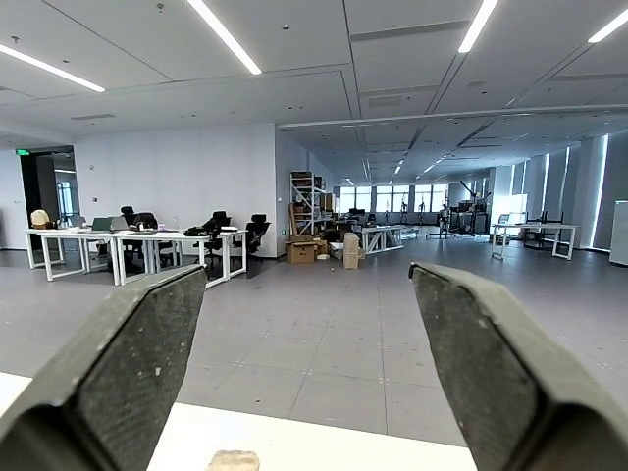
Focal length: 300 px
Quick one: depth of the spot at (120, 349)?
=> 6.1 centimetres.
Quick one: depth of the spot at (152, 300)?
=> 7.2 centimetres.
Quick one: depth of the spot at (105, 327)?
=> 6.1 centimetres.
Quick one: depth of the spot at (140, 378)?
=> 6.7 centimetres.
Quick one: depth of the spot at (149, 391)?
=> 7.0 centimetres.
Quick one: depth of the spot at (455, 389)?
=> 7.5 centimetres.
